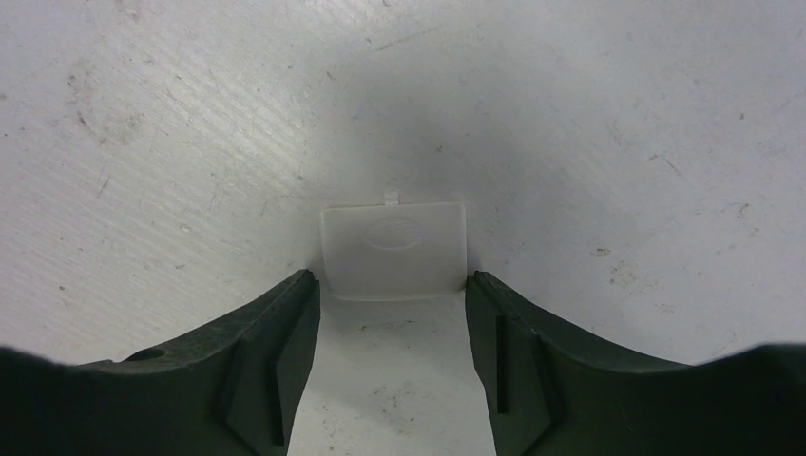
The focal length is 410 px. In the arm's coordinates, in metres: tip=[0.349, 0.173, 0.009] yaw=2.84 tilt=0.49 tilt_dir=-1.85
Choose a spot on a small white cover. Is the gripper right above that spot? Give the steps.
Small white cover: at (393, 244)
Going straight down, the gripper lands at: (391, 277)
Error right in the picture ≈ 0.000 m
Error up in the picture ≈ 0.014 m
Picture right, in the arm's axes = (cos(yaw), sin(yaw)) = (cos(2.84), sin(2.84)) = (-0.955, 0.297)
Picture up, in the arm's axes = (-sin(yaw), cos(yaw)) = (-0.297, -0.955)
Move = error right · picture right + error up · picture up = 0.000 · (-0.955, 0.297) + 0.014 · (-0.297, -0.955) = (-0.004, -0.013) m
New position = tip + move = (0.349, 0.173) + (-0.004, -0.013) = (0.345, 0.160) m
Distance to move = √((-0.004)² + (-0.013)²) = 0.014 m
Lined up (within 0.02 m)? 0.014 < 0.02, so yes
